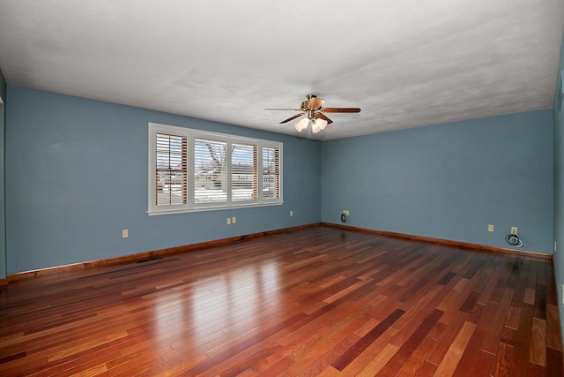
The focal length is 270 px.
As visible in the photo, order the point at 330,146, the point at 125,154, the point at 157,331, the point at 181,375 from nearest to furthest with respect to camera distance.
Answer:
the point at 181,375 < the point at 157,331 < the point at 125,154 < the point at 330,146

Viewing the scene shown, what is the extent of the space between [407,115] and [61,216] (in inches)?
218

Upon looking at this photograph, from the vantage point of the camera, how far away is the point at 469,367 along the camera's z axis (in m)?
1.76

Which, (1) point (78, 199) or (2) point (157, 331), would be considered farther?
(1) point (78, 199)

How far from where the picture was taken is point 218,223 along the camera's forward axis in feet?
17.2

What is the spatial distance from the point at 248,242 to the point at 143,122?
289cm

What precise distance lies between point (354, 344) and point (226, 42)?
8.66 ft

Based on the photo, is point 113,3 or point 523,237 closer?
point 113,3

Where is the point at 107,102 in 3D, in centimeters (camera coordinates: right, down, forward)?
(-260, -127, 395)

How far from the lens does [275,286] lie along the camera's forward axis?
3100 mm

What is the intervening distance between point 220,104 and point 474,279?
4181 mm

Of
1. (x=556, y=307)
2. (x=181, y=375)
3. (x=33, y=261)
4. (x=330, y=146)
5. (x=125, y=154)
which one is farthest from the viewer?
(x=330, y=146)

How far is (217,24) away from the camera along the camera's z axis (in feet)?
6.57

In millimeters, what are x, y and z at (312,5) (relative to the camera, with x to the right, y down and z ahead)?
(204, -1226, 1786)

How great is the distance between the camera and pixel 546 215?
425 cm

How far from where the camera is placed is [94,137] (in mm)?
3859

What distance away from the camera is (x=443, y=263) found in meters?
3.99

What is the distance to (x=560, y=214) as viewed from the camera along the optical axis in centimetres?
260

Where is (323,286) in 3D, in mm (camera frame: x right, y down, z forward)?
(488, 1140, 3098)

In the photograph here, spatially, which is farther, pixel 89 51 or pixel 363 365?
pixel 89 51

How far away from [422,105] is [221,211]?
3.96 meters

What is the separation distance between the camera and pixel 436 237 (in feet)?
17.7

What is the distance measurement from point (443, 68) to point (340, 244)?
341 cm
